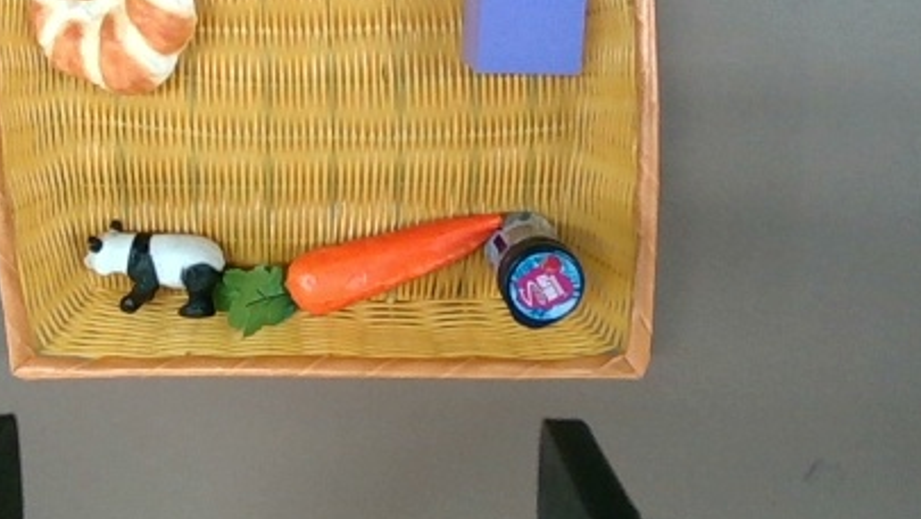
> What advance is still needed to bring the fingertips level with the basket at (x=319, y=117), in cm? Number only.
41.7
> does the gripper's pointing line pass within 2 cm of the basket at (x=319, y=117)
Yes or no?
no
